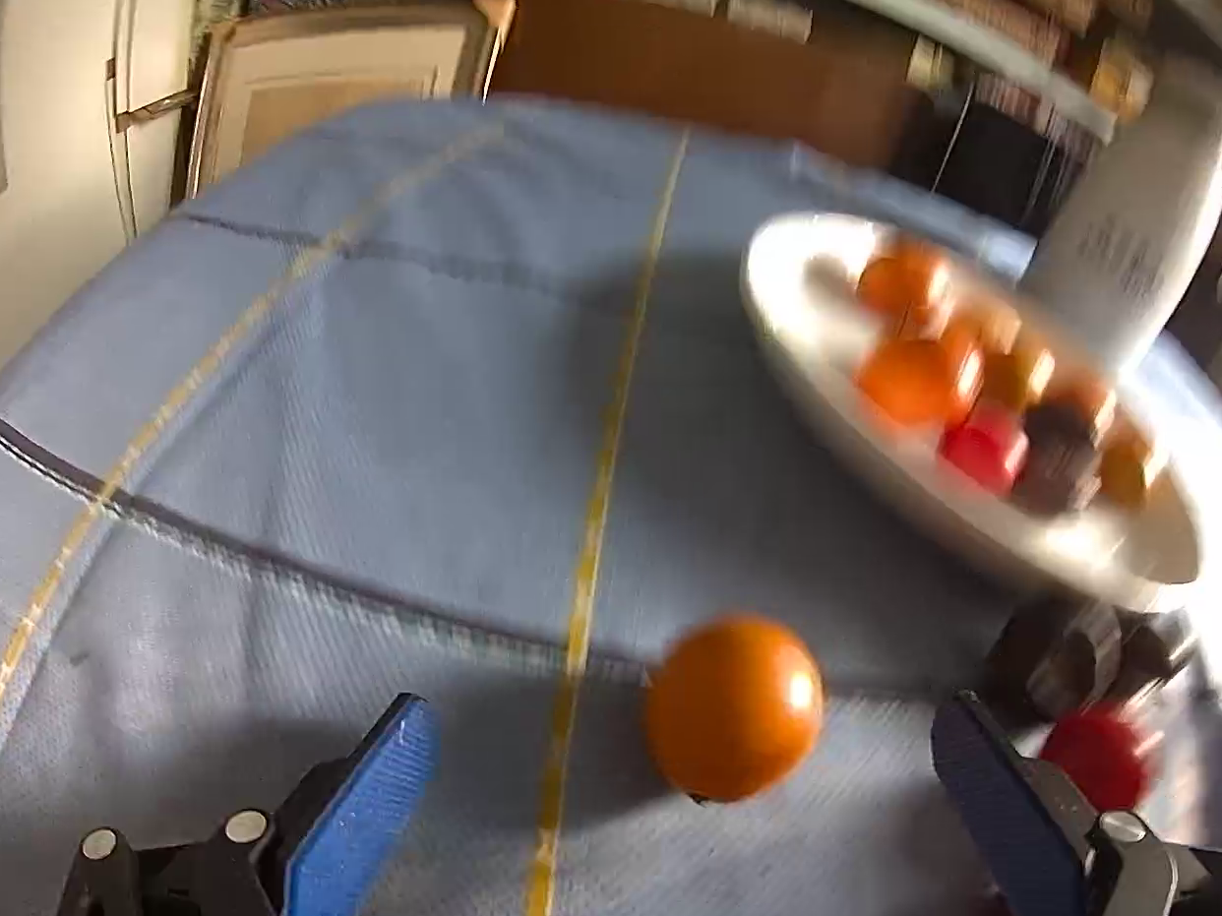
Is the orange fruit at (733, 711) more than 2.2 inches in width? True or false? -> false
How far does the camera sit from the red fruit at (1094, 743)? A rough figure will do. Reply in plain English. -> About 5 inches from the camera.
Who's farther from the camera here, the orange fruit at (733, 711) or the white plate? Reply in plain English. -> It's the white plate.
